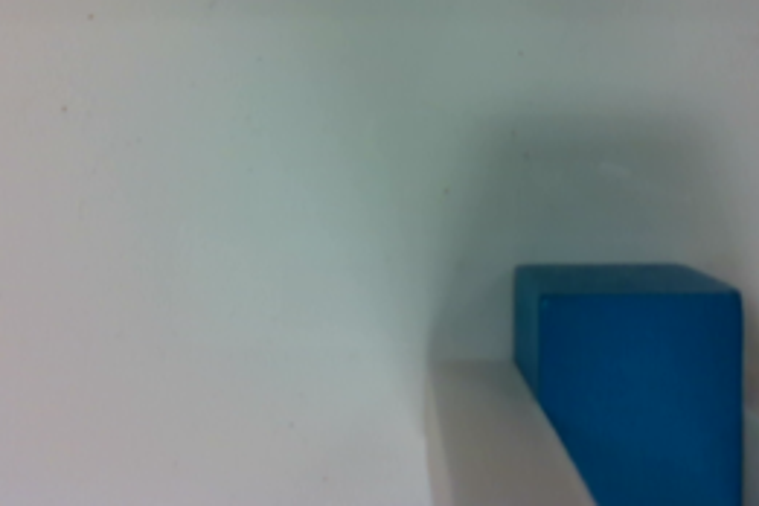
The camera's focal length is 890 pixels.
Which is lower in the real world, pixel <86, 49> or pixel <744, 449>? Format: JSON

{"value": "pixel <86, 49>"}

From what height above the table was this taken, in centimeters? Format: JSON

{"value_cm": 41.2}

